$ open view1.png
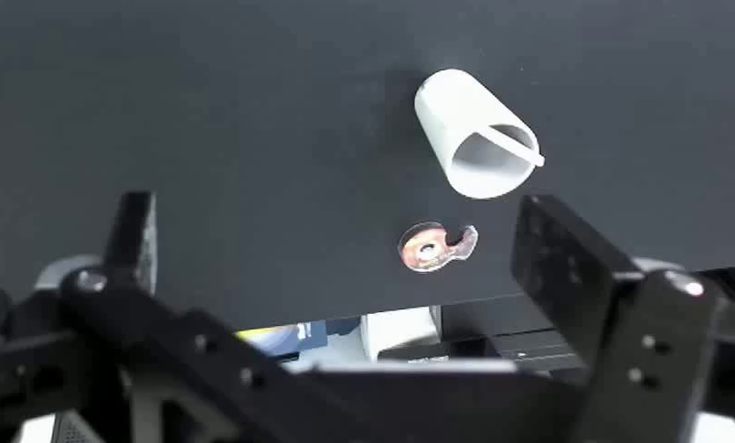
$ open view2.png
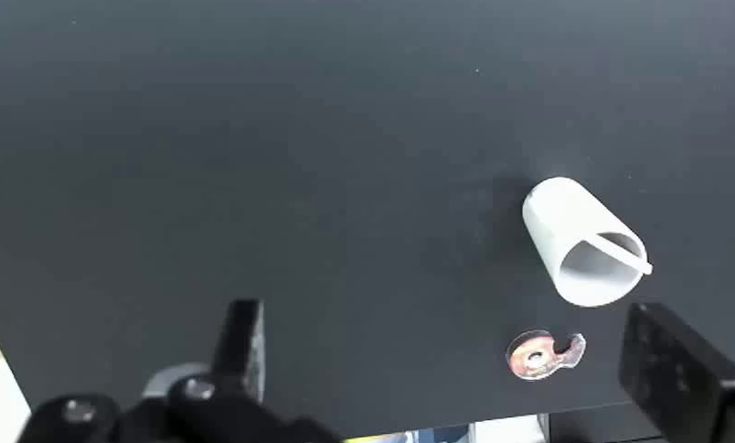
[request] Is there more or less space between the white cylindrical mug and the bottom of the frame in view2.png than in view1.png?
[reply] less
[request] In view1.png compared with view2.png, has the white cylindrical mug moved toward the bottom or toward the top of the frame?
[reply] toward the top
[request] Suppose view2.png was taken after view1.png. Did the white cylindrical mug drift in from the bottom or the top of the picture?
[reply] the top
